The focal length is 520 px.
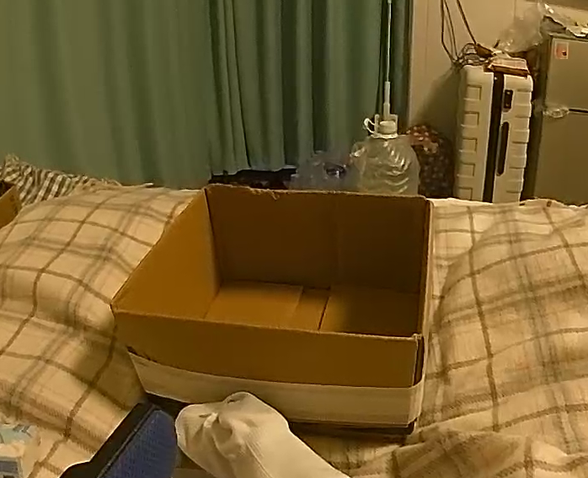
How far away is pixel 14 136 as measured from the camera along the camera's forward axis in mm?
1100

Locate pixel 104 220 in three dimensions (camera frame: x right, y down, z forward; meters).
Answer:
(-0.214, -0.022, 0.555)

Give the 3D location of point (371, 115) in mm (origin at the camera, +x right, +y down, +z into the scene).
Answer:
(354, -586, 2409)

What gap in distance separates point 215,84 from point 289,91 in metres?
0.361

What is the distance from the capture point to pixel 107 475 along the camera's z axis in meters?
0.081

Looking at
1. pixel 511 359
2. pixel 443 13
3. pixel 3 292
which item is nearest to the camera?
pixel 511 359

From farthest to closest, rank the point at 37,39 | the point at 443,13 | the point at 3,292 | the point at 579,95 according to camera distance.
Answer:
1. the point at 443,13
2. the point at 579,95
3. the point at 37,39
4. the point at 3,292

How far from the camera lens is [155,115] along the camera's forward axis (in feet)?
6.057

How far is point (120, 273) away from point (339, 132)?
2077 millimetres

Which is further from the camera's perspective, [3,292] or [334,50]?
[334,50]

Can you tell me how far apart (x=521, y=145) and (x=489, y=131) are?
145 millimetres

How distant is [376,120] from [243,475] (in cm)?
174.6

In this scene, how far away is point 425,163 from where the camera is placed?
2.098m

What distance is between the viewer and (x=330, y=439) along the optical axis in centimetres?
36.3

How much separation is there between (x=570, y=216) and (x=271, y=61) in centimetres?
206.0

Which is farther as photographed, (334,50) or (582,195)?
(334,50)

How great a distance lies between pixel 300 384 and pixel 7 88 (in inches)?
42.53

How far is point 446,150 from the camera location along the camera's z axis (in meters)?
2.110

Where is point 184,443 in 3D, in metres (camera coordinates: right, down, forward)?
(-0.078, 0.133, 0.324)

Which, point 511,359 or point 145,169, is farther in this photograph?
point 145,169

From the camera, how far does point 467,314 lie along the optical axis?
1.417 feet

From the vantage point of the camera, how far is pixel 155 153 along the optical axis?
189.5 centimetres

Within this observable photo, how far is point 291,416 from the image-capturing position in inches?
13.98
